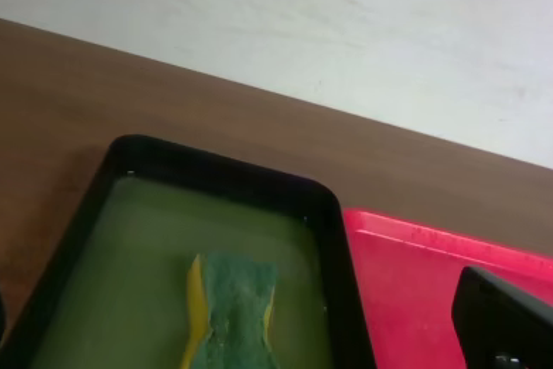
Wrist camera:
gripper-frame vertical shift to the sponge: down 14.1 cm
